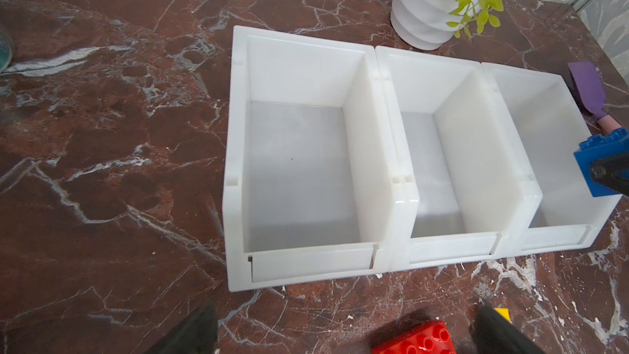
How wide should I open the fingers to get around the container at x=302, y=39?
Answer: About 7.3 inches
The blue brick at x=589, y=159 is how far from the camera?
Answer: About 8.8 inches
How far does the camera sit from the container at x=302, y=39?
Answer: About 8.9 inches
